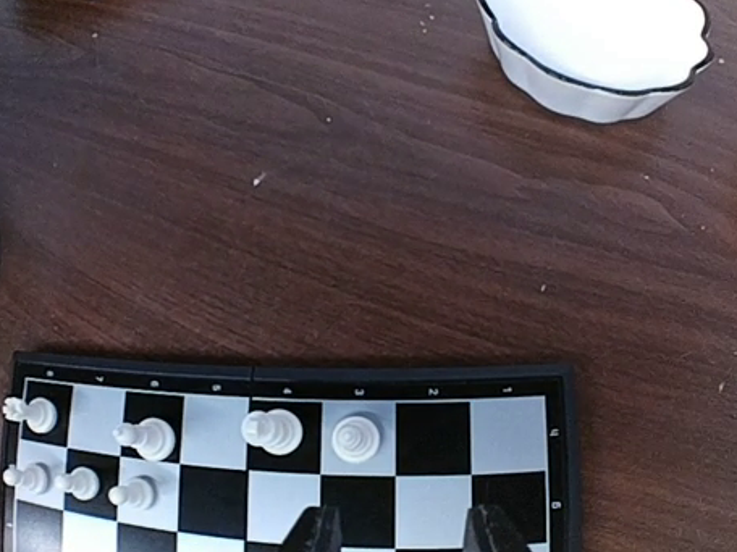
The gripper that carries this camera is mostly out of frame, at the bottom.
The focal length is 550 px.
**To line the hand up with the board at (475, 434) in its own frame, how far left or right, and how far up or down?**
Right: 3.3 cm, down: 7.6 cm

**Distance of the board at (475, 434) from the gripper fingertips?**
About 13.4 cm

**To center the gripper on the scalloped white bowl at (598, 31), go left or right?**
Right

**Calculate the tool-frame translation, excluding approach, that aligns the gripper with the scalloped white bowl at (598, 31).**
Right: 12.7 cm, up: 8.3 cm

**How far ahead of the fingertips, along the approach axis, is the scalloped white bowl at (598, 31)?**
About 27.6 cm

